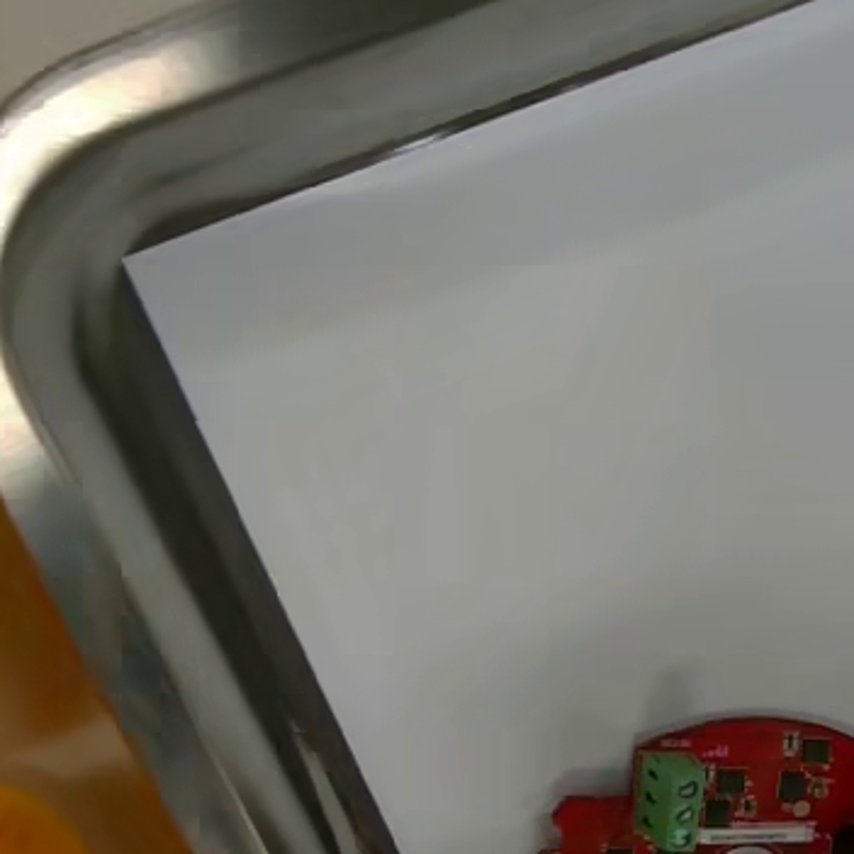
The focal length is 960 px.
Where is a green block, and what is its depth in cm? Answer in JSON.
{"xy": [670, 796], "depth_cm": 18.8}
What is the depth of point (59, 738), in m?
0.18
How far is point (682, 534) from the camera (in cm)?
18.6
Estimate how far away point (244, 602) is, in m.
0.17
